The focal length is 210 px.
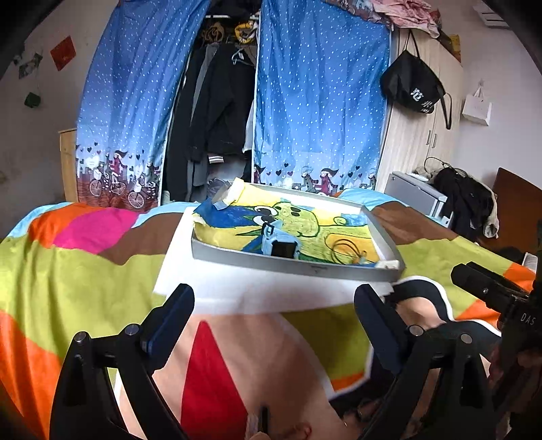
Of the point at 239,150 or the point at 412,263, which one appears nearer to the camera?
the point at 412,263

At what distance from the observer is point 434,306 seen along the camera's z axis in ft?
0.978

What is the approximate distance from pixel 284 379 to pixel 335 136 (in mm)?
948

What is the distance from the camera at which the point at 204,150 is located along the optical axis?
89.4cm

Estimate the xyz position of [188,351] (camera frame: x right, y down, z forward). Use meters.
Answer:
(-0.098, 0.144, 0.197)

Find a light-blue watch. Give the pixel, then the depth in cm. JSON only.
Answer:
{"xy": [279, 245], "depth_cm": 29.2}

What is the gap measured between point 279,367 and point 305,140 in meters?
0.907

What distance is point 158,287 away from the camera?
0.761ft

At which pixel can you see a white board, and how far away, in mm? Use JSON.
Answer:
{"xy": [217, 288], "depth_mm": 258}

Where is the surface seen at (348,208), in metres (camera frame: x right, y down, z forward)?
(0.193, -0.049, 0.499)

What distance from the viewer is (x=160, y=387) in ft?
0.513

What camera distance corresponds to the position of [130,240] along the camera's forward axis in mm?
345

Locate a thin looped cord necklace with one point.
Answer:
[346,252]

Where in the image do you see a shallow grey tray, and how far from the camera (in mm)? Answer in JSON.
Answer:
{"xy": [295, 266], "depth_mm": 282}

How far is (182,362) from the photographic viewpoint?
0.609 feet

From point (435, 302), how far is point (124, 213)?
0.766 metres

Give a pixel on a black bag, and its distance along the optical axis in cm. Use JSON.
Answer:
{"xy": [412, 85], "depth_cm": 64.5}

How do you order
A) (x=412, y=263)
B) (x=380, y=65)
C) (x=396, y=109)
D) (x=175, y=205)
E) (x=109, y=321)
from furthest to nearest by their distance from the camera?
1. (x=396, y=109)
2. (x=380, y=65)
3. (x=175, y=205)
4. (x=412, y=263)
5. (x=109, y=321)

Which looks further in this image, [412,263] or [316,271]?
[412,263]

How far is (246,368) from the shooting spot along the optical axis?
8.07 inches

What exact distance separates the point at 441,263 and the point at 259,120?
0.840 meters

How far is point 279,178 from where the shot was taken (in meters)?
0.951

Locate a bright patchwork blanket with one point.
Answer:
(68,271)
